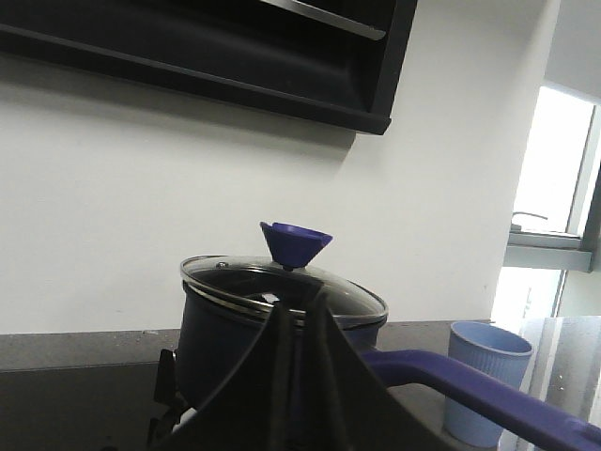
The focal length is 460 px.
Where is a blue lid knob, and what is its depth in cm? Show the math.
Pixel: (295, 244)
Endpoints: (286, 269), (297, 226)
Span in pixels = sqrt((297 - 286)**2 + (269 - 226)**2) = 44 px
Physical span ~ 3.6 cm
Distance = focal length * physical span / span in pixels = 460 * 3.6 / 44 = 37.6 cm
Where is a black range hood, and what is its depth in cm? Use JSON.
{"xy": [315, 60], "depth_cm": 61.8}
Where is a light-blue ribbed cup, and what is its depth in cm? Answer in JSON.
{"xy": [495, 351], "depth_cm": 44.9}
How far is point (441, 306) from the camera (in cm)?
84.7
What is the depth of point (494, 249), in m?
0.881
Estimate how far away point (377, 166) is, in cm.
72.7
